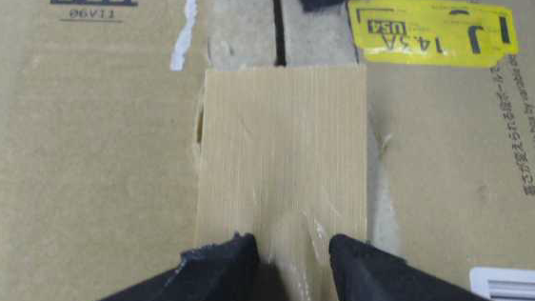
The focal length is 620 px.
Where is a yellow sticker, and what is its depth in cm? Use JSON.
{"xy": [432, 31], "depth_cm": 22.2}
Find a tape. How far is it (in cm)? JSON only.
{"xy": [281, 149], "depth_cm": 17.7}
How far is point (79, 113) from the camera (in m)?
0.20
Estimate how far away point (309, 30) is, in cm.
21.5
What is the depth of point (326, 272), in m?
0.17
